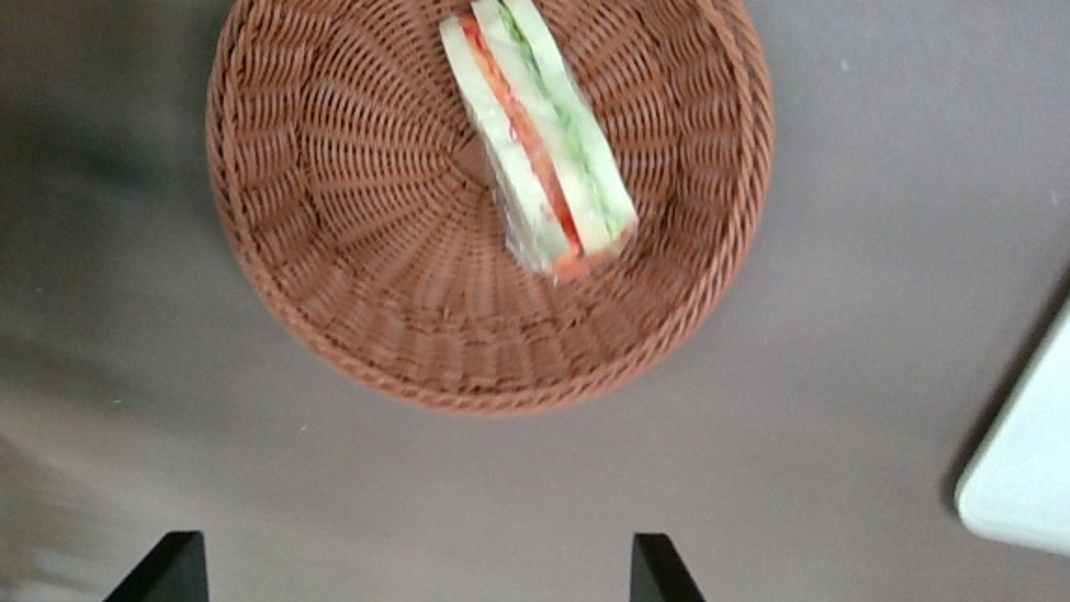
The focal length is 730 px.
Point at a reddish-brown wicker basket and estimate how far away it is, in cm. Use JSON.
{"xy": [345, 189], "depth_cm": 42.9}
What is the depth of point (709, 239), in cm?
39.0
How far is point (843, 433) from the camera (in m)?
0.490
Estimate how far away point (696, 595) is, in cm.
12.2
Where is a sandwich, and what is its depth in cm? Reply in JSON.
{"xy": [539, 135], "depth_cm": 32.9}
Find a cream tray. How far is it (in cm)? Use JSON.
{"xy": [1033, 453], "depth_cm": 48.2}
